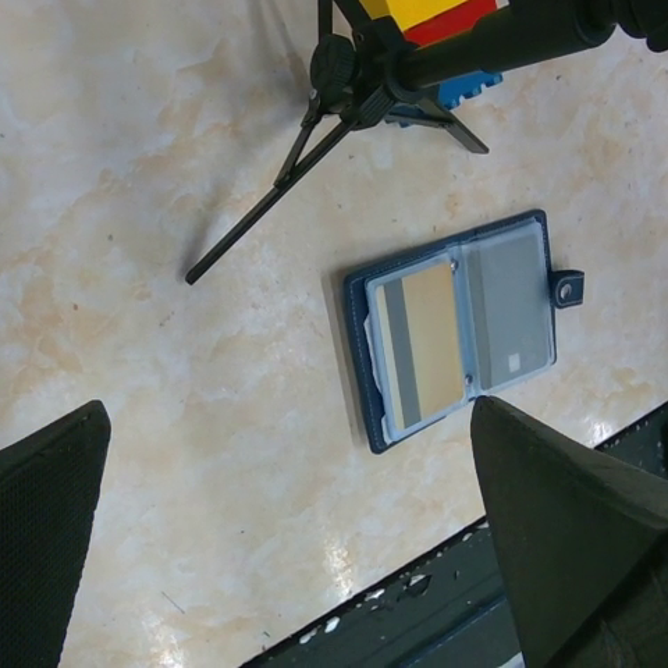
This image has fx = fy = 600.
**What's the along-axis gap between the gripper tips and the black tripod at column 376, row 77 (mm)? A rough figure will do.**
About 141 millimetres.

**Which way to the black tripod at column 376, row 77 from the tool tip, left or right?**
Right.

